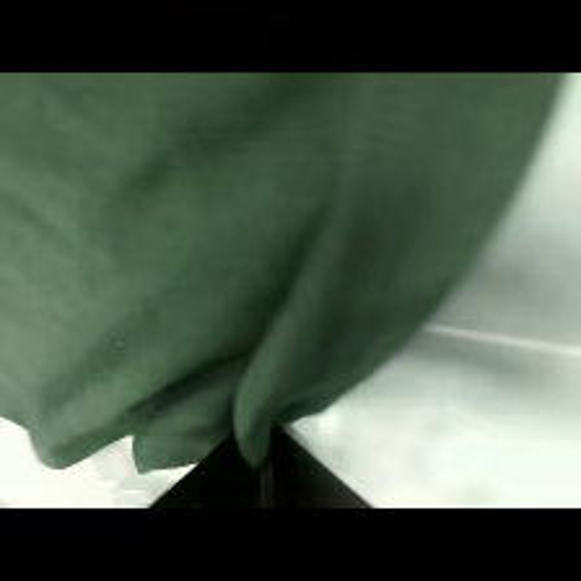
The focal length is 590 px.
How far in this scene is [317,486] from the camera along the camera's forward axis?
0.142 metres

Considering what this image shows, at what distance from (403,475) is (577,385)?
6.0cm

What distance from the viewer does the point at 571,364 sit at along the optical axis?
0.406ft

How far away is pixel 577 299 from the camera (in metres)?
0.115

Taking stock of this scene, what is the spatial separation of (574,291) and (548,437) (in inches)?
1.61

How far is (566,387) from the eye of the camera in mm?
128

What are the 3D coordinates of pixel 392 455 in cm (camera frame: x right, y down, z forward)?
(4.0, 3.7, 16.8)

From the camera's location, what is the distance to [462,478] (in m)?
0.160

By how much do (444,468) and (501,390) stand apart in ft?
0.113

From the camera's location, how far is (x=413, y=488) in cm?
17.2

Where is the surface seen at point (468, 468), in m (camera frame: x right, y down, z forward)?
(0.057, 0.038, 0.157)

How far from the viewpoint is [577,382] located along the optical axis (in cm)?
12.6

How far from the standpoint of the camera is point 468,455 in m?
0.154

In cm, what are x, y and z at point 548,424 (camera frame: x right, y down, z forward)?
(6.8, 2.3, 13.6)

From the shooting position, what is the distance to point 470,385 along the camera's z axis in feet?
0.460

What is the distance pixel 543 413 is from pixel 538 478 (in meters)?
0.023
